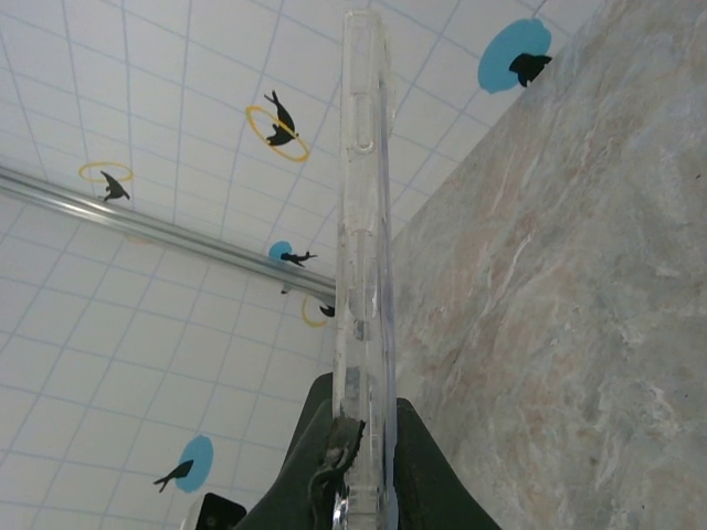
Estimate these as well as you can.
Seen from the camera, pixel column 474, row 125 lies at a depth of 54.3 cm.
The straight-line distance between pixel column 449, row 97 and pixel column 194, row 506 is 49.8 cm.
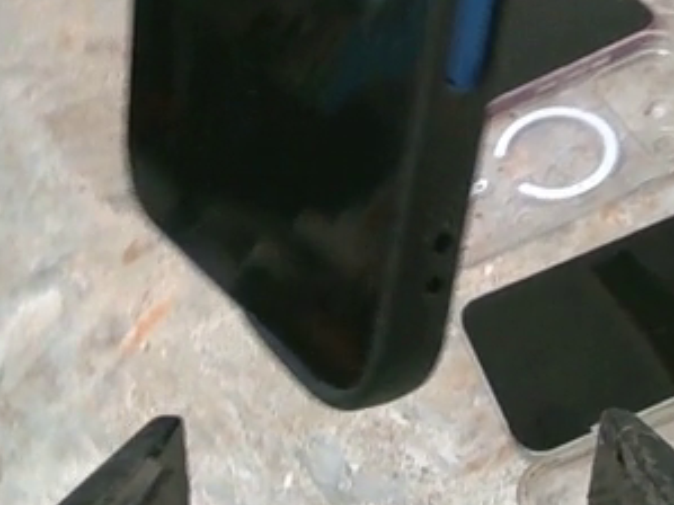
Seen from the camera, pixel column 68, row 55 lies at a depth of 53.3 cm.
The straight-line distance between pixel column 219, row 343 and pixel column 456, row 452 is 11.3 cm.
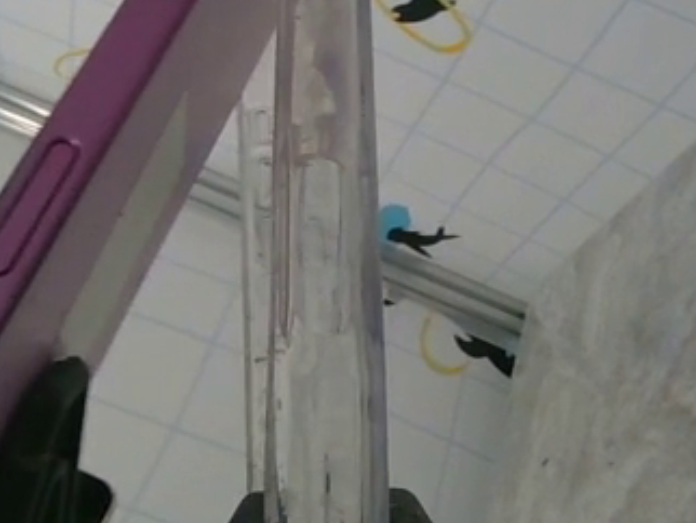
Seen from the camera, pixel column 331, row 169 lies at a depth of 9.0 cm.
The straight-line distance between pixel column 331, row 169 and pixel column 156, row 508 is 72.3 cm.
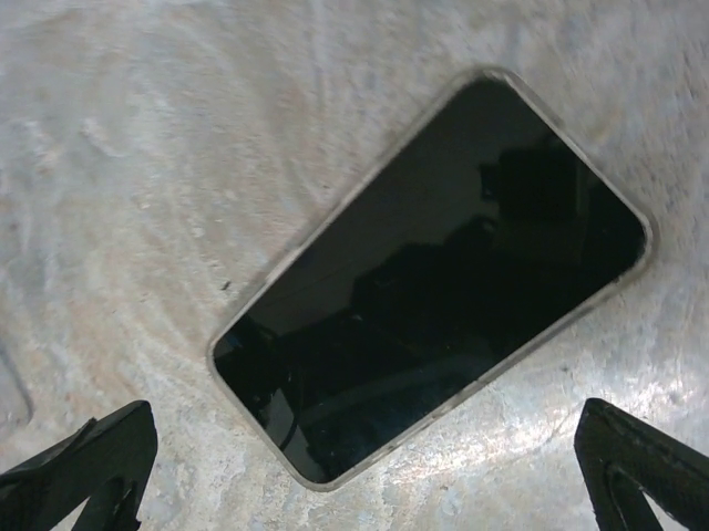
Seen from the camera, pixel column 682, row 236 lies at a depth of 11.9 cm.
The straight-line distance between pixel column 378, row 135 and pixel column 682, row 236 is 9.4 cm.
